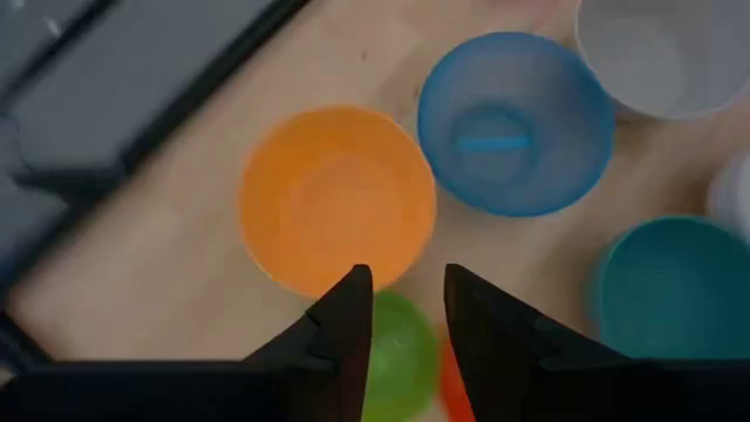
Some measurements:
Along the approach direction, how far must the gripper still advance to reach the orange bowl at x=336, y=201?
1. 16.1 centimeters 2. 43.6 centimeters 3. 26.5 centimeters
3
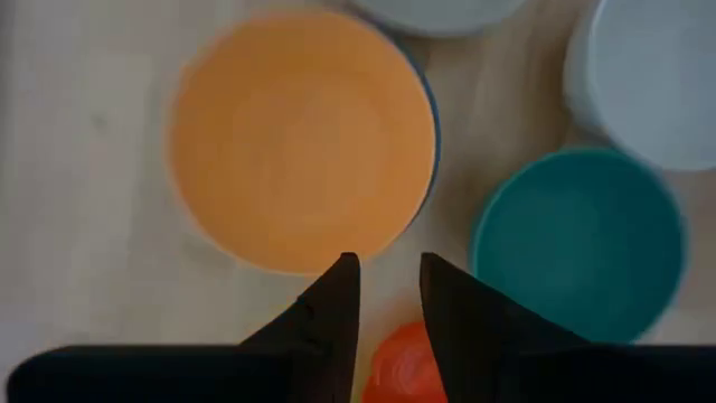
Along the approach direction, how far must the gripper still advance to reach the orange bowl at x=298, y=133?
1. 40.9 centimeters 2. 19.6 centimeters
2
